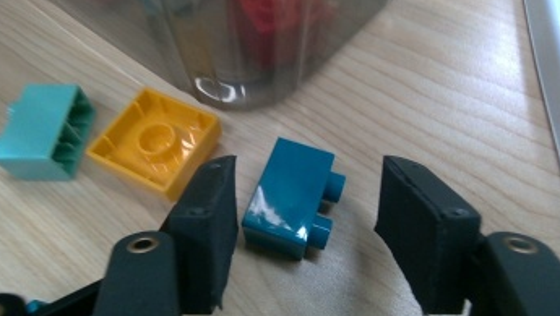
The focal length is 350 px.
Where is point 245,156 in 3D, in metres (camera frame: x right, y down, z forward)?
(-0.012, -0.001, 0.128)

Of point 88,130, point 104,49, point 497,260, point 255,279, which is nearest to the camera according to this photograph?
point 497,260

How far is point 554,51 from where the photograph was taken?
0.143 meters

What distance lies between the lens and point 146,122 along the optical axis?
125 mm

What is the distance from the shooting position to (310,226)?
0.099 meters

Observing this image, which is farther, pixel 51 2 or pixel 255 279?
pixel 51 2

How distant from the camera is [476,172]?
0.409 ft

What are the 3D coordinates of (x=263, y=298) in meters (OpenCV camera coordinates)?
(-0.005, 0.041, 0.103)

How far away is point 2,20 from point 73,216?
0.386 feet

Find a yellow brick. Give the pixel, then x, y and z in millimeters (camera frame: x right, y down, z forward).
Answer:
(155,140), at (-43, -6, 122)

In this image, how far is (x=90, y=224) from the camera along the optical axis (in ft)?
0.376

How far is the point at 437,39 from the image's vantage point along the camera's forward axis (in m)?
0.160

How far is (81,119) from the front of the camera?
0.131 meters

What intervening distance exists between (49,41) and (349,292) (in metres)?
0.166

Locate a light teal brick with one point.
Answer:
(41,132)

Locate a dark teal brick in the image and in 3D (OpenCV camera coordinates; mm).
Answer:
[289,200], at (3, 12, 102)

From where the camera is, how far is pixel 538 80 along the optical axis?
0.147 m

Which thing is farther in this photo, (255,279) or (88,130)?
(88,130)

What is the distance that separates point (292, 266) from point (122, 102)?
3.66 inches

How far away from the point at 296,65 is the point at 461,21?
0.316ft
